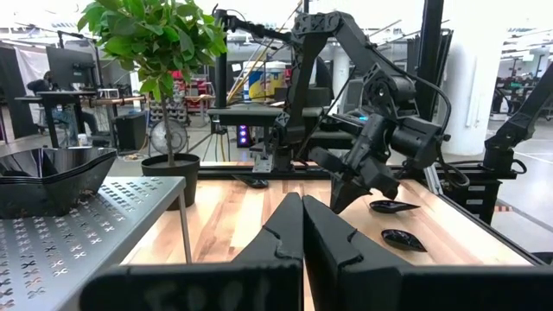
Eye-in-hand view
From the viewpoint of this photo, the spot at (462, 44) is 3345 mm away.
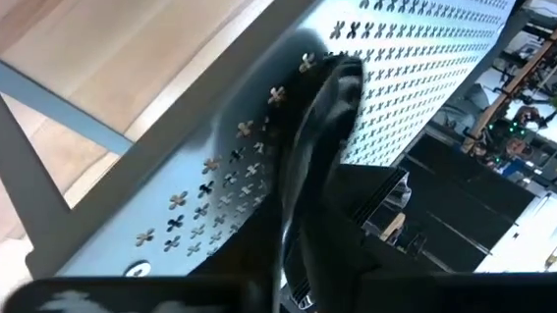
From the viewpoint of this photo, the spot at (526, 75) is 2722 mm away.
